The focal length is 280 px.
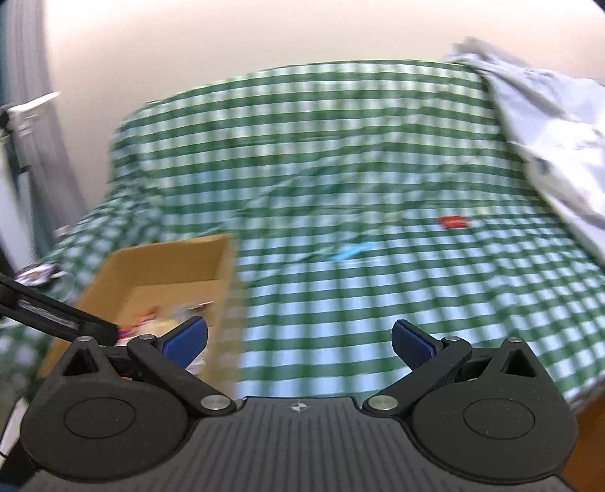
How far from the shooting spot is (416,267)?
1.820 ft

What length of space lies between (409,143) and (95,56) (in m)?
1.135

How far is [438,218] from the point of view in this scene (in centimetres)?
68.5

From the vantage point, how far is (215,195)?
75.3 cm

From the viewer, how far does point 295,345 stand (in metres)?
0.439

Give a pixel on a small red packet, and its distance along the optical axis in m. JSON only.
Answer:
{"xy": [452, 222], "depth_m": 0.661}

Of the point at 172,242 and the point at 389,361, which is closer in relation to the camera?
the point at 389,361

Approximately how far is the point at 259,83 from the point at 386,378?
2.404ft

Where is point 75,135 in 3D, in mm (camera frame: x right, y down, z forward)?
(-926, -463, 820)

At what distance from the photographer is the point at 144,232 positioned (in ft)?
2.329

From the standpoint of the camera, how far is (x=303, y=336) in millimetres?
454

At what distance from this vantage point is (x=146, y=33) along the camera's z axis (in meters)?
0.652

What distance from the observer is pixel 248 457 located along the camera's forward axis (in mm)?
39

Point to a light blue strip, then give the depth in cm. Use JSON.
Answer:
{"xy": [352, 251], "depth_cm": 62.4}

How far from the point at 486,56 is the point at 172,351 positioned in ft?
3.398

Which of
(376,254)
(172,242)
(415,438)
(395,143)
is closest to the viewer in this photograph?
(415,438)

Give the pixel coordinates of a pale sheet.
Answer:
(550, 127)

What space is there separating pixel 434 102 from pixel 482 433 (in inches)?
32.84

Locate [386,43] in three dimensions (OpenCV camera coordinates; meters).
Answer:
(0.267, -0.647, 0.708)

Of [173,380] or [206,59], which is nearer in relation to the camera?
[173,380]
